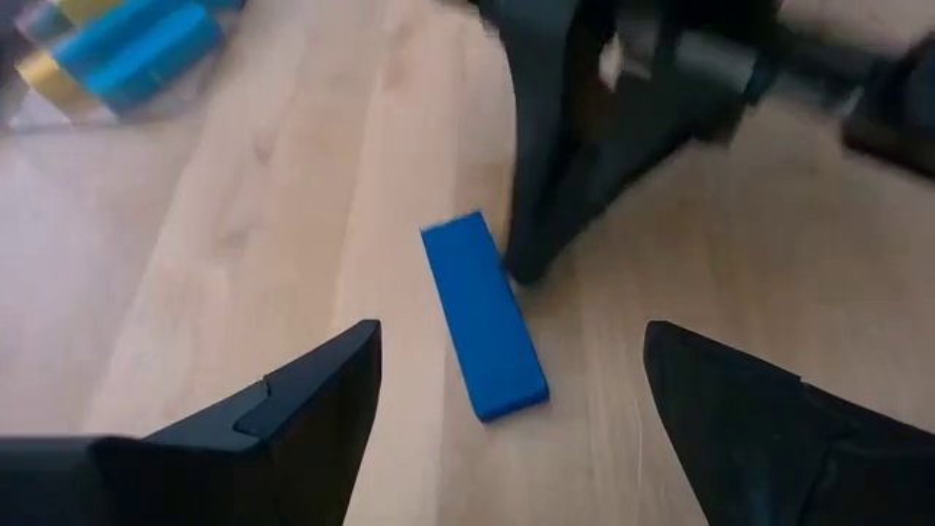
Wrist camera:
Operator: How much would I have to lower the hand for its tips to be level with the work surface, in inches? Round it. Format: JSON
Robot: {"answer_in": 2}
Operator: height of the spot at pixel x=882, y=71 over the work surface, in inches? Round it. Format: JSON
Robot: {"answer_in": 3}
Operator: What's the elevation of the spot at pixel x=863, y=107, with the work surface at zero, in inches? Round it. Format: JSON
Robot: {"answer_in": 3}
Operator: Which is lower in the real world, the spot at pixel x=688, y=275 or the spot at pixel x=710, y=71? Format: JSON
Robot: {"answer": "spot at pixel x=688, y=275"}
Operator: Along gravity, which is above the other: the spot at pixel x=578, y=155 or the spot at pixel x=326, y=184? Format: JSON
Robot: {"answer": "spot at pixel x=578, y=155"}
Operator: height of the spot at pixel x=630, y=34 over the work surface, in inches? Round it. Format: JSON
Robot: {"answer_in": 3}
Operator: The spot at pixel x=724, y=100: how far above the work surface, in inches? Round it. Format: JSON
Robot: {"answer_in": 3}
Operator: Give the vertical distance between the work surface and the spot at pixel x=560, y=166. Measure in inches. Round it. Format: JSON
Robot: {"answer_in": 2}
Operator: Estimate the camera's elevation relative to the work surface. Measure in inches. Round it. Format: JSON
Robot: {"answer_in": 6}
